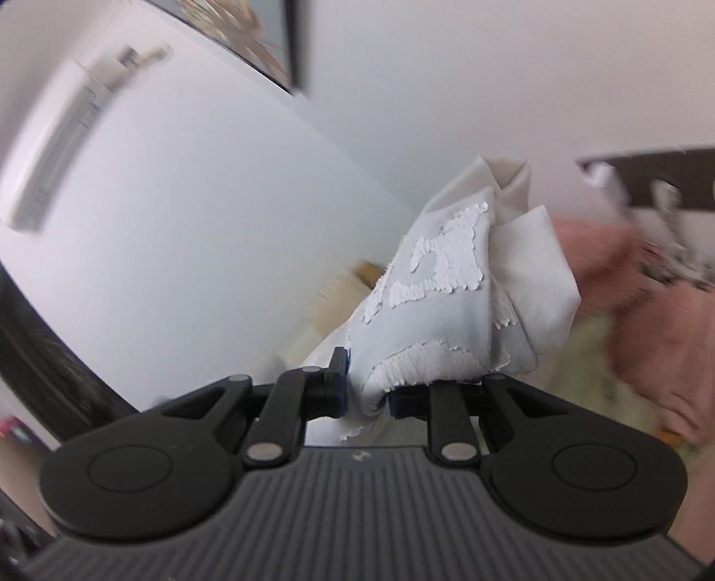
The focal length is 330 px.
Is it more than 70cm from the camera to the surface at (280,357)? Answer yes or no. Yes.
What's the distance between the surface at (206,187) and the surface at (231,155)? 16.0cm.
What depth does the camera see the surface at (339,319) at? 112.9cm.
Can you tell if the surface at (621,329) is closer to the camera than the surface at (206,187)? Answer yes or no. Yes.
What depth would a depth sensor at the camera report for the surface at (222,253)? 123.8cm.
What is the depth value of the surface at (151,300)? 122.0cm.
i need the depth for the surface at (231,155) 117.8cm.
